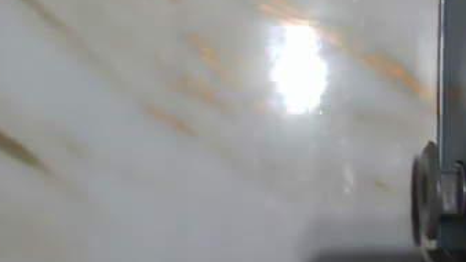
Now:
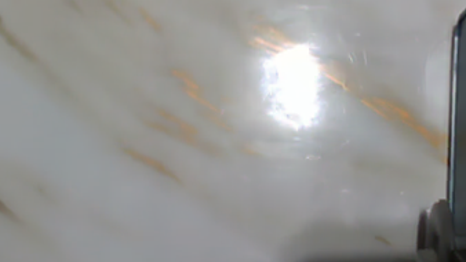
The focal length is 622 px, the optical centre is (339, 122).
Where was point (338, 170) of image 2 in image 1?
[339, 123]
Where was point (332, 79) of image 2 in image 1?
[332, 41]
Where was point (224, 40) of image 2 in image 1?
[233, 9]
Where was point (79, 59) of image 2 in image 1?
[104, 30]
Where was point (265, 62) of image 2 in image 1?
[271, 28]
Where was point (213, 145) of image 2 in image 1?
[226, 103]
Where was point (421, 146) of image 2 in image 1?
[413, 100]
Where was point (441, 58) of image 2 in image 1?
[430, 20]
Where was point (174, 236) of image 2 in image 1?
[195, 185]
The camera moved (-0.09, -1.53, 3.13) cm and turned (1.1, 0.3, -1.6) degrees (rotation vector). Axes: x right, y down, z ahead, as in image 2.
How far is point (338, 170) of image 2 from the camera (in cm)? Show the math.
In image 1: (339, 123)
Lens distortion: small
Without the rotation = (339, 123) rotated by (-1.1, -0.3, 1.6) degrees = (336, 135)
Shift in y = 135 - 170 = -35 px
Pixels from centre = 135 - 122 = 13 px
Depth = (focal length * move down - pixels from centre * move ahead) / shift = (622 * (-1.53) - 13 * 3.13) / (-35) = (-951.66 - 40.69) / (-35) = -992.35 / (-35) = 28.4 cm
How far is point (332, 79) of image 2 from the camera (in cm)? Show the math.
In image 1: (332, 41)
Lens distortion: small
Without the rotation = (332, 41) rotated by (-1.1, -0.3, 1.6) degrees = (331, 53)
Shift in y = 53 - 79 = -26 px
Pixels from centre = 53 - 122 = -69 px
Depth = (focal length * move down - pixels from centre * move ahead) / shift = (622 * (-1.53) - (-69) * 3.13) / (-26) = (-951.66 - (-215.97)) / (-26) = -735.69 / (-26) = 28.3 cm
